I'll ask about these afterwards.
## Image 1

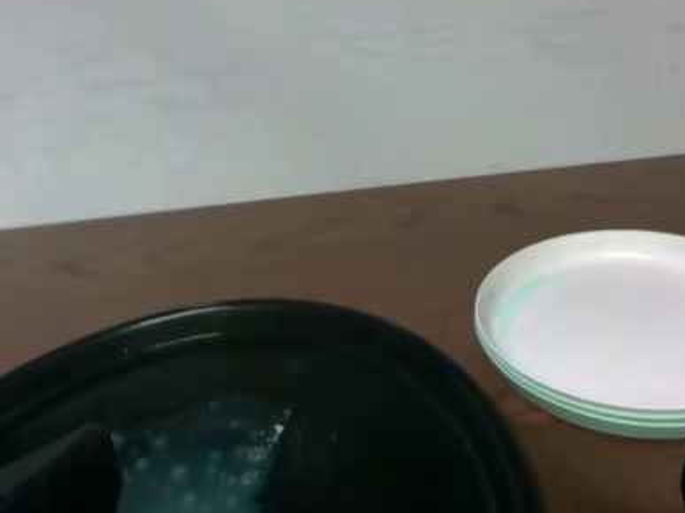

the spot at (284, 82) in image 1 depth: 22.3 in
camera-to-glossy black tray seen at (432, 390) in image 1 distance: 12.8 in
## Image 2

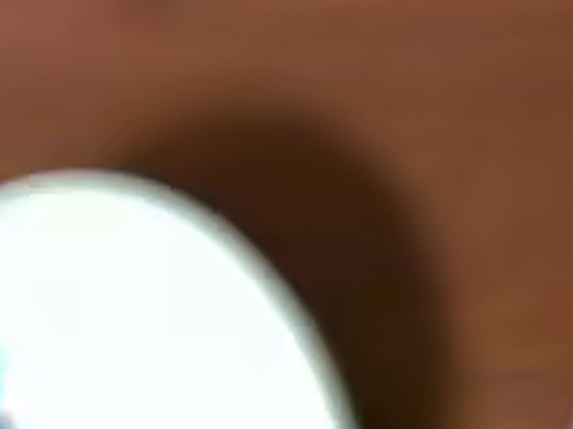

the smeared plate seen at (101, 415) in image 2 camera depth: 11.9 in
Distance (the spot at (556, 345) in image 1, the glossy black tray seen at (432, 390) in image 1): 3.4 in
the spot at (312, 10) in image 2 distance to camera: 13.0 in
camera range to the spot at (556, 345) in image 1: 13.7 in
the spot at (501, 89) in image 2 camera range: 11.5 in
